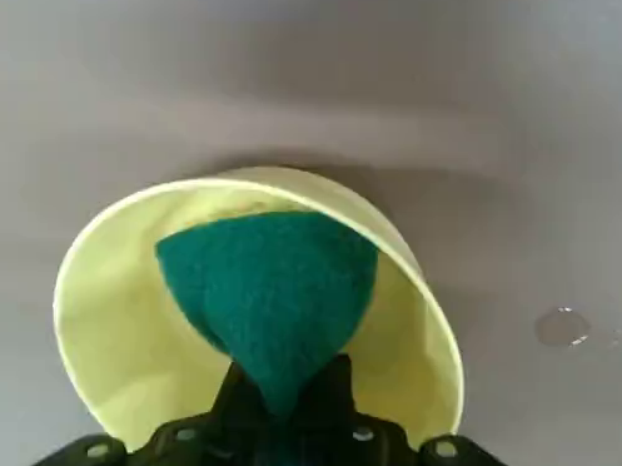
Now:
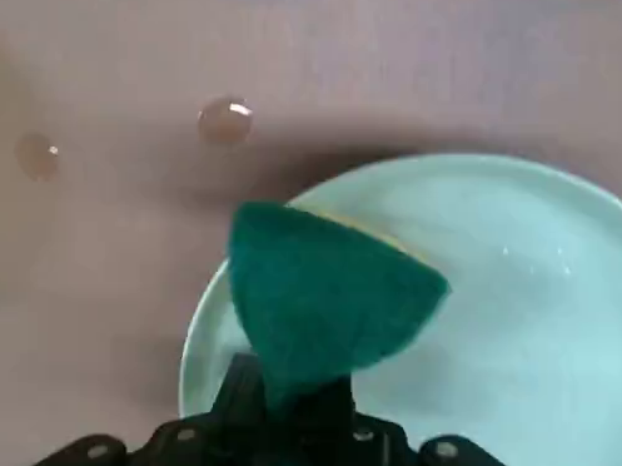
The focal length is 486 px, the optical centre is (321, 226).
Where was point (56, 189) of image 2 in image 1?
[584, 361]
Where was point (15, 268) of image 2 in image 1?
[508, 421]
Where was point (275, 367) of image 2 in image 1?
moved
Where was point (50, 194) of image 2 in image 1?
[575, 364]
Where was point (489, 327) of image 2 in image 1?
out of view
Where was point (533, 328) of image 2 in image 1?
out of view
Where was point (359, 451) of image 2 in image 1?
on the gripper
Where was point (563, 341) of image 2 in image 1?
out of view
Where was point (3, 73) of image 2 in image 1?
[557, 252]
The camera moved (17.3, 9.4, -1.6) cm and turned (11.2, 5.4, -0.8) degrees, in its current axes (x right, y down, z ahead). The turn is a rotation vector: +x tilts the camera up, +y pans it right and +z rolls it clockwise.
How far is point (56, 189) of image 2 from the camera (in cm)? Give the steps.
In image 1: (584, 361)
Lens distortion: small
Corrected for the turn = (584, 361) rotated by (-11.2, -5.4, 0.8) degrees = (542, 465)
Shift in x = 542 − 56 = 486 px
Pixels from centre = 542 − 321 = 221 px
Depth = (focal length × move right − pixels from centre × move ahead) / shift = (486 × 17.3 − 221 × (-1.6)) / 486 = (8407.8 − (-353.6)) / 486 = 8761.4 / 486 = 18.0 cm
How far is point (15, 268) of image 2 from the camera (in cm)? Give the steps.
In image 1: (508, 421)
Lens distortion: small
Corrected for the turn = (508, 421) rotated by (-11.2, -5.4, 0.8) degrees = (470, 536)
Shift in x = 470 − 15 = 455 px
Pixels from centre = 470 − 321 = 149 px
Depth = (focal length × move right − pixels from centre × move ahead) / shift = (486 × 17.3 − 149 × (-1.6)) / 455 = (8407.8 − (-238.4)) / 455 = 8646.2 / 455 = 19.0 cm
